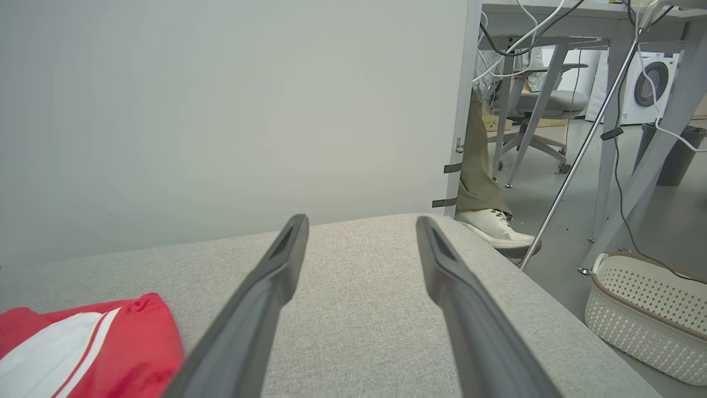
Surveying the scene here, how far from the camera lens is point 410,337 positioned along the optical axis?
10.22 inches

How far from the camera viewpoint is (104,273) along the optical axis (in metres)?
0.36

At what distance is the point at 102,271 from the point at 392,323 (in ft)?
1.33

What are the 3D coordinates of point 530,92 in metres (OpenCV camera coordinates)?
(1.183, -0.705, 1.761)

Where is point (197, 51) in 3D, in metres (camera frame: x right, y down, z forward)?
(-0.289, -0.275, 0.495)

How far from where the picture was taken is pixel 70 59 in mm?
471

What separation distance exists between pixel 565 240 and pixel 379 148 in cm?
106.1

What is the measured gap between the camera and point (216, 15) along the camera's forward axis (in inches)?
18.71

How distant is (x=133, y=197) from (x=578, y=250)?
5.002 ft

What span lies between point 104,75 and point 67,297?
41.2cm

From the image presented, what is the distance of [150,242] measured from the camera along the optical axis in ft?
2.11

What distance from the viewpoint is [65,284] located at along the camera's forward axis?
0.34m

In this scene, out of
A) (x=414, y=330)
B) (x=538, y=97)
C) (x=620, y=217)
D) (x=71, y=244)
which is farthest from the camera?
(x=538, y=97)

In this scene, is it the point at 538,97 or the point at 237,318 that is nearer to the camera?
the point at 237,318

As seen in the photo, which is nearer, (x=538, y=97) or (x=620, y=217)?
(x=620, y=217)

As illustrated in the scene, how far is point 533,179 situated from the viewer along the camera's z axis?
5.913ft

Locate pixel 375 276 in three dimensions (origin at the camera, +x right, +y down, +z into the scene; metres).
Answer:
(0.029, 0.099, 0.340)

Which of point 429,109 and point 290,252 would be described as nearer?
point 290,252

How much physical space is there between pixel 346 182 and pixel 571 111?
1971mm

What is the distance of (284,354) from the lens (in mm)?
245

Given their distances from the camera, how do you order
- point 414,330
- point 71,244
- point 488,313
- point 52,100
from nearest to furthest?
point 488,313 → point 414,330 → point 52,100 → point 71,244

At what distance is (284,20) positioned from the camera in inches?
19.46

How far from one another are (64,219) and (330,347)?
735 mm
